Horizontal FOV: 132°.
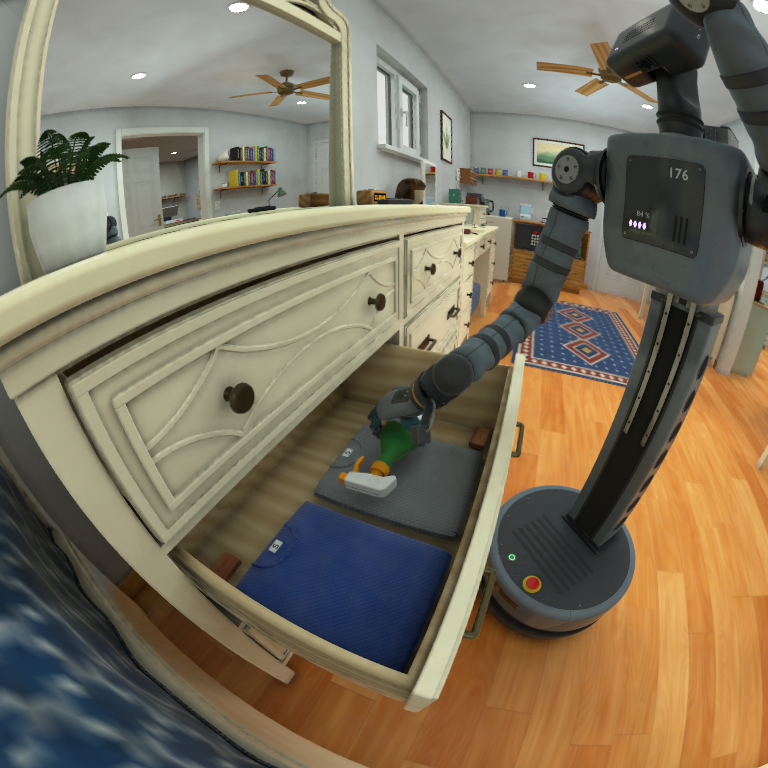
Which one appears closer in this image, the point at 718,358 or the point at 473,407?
the point at 473,407

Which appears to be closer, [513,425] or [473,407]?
[513,425]

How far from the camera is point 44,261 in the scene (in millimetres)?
300

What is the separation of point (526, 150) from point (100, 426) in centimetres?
497.0

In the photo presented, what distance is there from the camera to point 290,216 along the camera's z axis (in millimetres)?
343

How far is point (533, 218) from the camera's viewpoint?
12.659 feet

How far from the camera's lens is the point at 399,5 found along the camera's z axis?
1087 mm

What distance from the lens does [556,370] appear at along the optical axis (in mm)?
1960

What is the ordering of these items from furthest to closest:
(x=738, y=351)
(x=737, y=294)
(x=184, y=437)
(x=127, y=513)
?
(x=738, y=351) → (x=737, y=294) → (x=184, y=437) → (x=127, y=513)

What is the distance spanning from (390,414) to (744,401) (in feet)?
9.852

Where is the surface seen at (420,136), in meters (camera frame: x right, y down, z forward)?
(0.310, -2.103, 2.290)

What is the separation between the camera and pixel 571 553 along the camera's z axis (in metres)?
0.689

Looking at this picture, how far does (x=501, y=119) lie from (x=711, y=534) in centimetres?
487.3

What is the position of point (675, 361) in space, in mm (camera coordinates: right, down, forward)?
(524, -40, 440)

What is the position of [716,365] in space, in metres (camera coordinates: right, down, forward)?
(2.992, -0.166, 1.942)

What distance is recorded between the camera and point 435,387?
51.3 cm

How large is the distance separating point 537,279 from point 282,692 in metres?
1.114

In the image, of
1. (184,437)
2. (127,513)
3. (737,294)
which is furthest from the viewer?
(737,294)

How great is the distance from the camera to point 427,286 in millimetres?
946

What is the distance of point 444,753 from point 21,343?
3.310 ft

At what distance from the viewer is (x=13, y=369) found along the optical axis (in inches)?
4.98

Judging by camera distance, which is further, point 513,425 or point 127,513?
point 513,425

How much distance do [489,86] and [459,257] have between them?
304.3 centimetres
